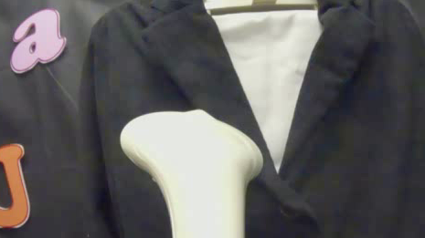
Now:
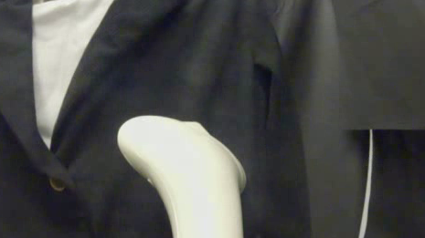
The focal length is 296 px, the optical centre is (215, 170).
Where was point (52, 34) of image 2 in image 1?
[249, 52]
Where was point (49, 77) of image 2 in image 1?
[261, 100]
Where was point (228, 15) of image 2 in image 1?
[407, 44]
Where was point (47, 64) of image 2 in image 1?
[255, 85]
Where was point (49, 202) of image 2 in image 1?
[289, 227]
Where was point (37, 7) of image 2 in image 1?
[220, 20]
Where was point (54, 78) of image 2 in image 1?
[267, 102]
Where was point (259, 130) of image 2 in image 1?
out of view
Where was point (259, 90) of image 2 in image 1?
out of view
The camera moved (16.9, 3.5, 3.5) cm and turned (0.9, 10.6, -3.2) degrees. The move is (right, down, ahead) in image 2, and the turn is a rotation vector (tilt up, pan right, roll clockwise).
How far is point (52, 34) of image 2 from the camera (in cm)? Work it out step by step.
Match in image 1: (249, 52)
Lens distortion: too large to triangulate
Estimated depth ≈ 25.1 cm
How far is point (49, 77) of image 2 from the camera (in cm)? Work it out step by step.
Match in image 1: (261, 100)
Lens distortion: too large to triangulate
Estimated depth ≈ 25.3 cm
